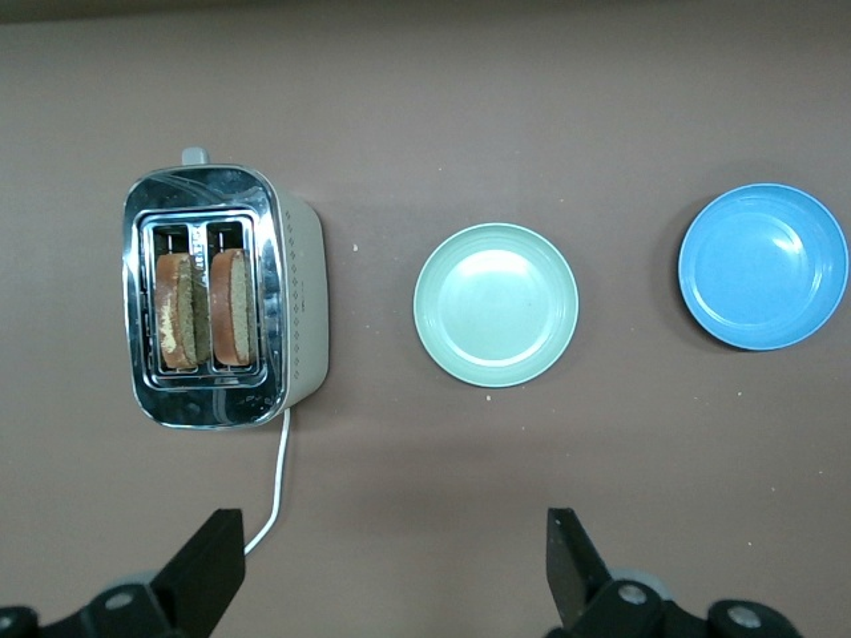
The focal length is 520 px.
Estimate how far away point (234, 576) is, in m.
0.144
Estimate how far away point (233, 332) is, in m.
0.444
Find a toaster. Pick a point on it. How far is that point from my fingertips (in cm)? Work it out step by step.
Where the fingertips would meet: pixel (397, 519), depth ≈ 16.4 cm
Toaster: pixel (200, 209), depth ≈ 47.1 cm
Forward = object depth − fingertip depth = 47.1 − 16.4 = 30.7 cm
Right of the fingertips ≈ -20.1 cm
Down from the fingertips ≈ -16.9 cm
Total distance = √(forward² + right² + down²) = √(30.7² + (-20.1)² + (-16.9)²) = 40.4 cm
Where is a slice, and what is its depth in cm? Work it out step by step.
Position in the image: (232, 299)
Opposite edges: (228, 249), (234, 364)
Apparent size = √((234 − 228)² + (364 − 249)²) = 115 px
Physical size ≈ 10.2 cm
Distance = focal length × physical size / apparent size = 520 × 10.2 / 115 = 46.1 cm
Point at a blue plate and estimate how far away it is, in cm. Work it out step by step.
Position in the image: (763, 255)
Opposite edges: (763, 184), (763, 350)
Apparent size = 350 − 184 = 166 px
Physical size ≈ 19.8 cm
Distance = focal length × physical size / apparent size = 520 × 19.8 / 166 = 62.0 cm
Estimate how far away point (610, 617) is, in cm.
9.7
